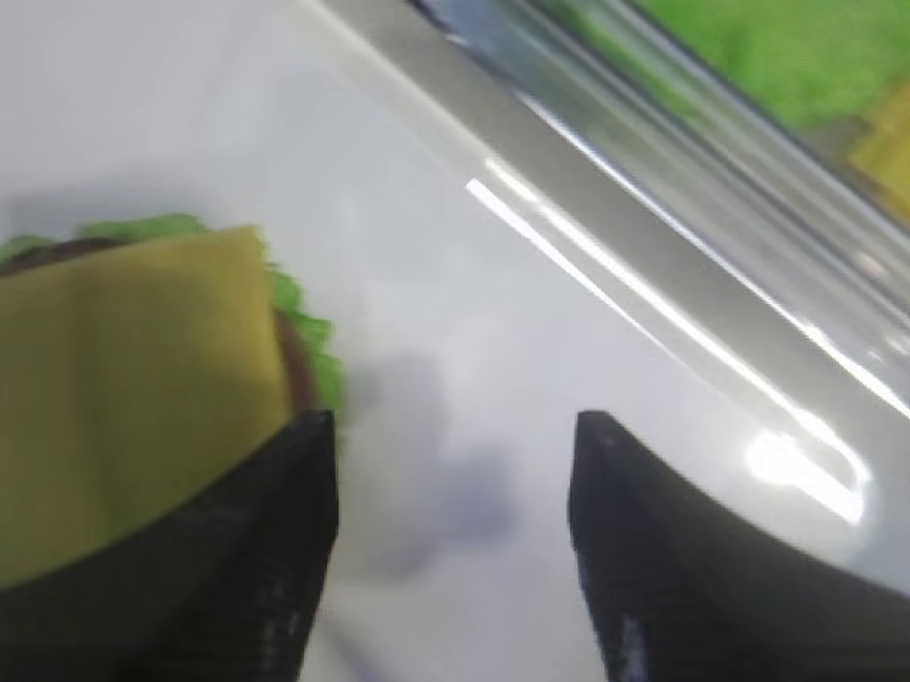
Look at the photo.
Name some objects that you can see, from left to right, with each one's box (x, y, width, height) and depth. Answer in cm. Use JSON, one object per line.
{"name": "green lettuce", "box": [0, 213, 344, 200], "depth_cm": 17.1}
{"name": "green lettuce", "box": [638, 0, 272, 126], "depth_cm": 16.2}

